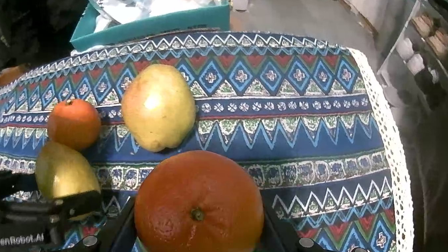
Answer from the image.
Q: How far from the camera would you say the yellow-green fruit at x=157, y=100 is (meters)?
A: Looks like 0.165 m.
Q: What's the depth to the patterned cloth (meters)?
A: Close to 0.212 m.
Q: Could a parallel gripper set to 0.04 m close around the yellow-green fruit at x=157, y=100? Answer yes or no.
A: no
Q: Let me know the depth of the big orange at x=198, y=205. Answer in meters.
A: Somewhere near 0.078 m.
